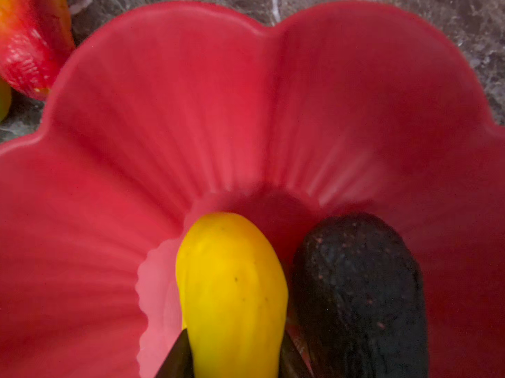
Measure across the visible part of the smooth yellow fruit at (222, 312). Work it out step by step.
Real size ≈ 3.8 cm
Edge pixels: (182, 318), (287, 304)
Apparent size = √((287 − 182)² + (318 − 304)²) = 106 px
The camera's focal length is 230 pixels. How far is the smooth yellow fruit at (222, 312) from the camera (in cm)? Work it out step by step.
Distance from the camera = focal length × real size / apparent size = 230 × 3.8 / 106 = 8.2 cm
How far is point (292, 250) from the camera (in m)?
0.13
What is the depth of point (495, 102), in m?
0.14
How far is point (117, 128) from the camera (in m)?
0.10
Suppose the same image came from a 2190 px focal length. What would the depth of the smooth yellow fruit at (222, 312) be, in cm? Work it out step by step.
Distance from the camera = focal length × real size / apparent size = 2190 × 3.8 / 106 = 78.5 cm
